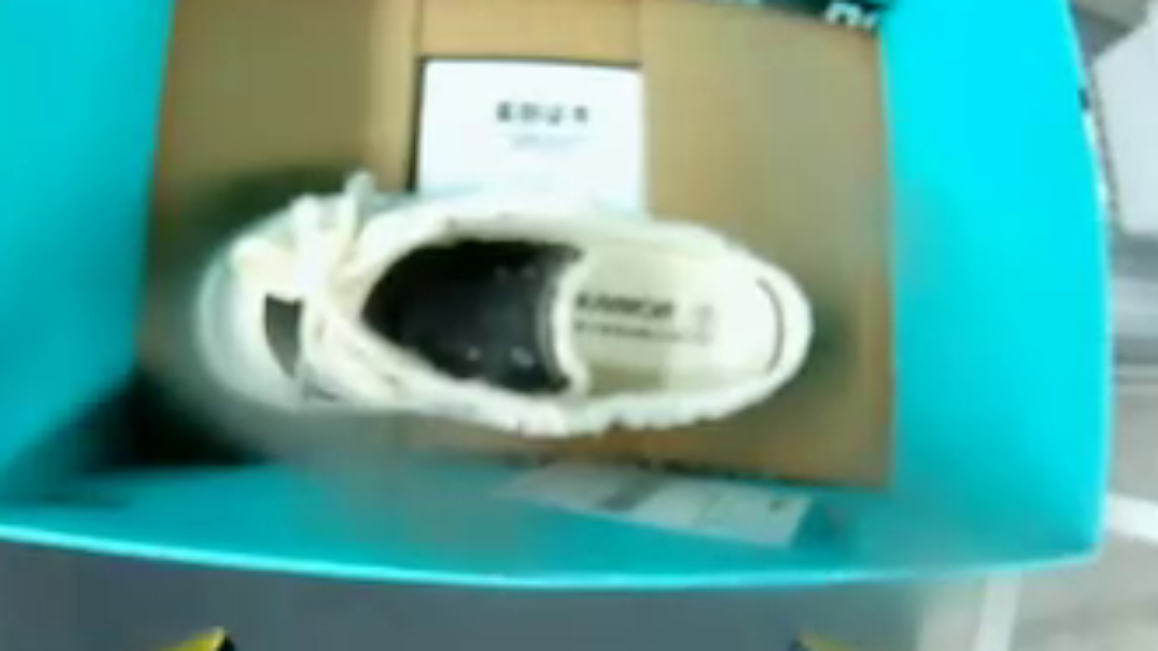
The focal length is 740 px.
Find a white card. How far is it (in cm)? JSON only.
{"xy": [505, 124], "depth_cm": 34.6}
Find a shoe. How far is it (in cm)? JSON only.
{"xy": [530, 316], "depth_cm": 28.1}
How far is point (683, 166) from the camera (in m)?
0.34
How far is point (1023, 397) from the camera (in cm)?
23.9
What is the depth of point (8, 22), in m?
0.20
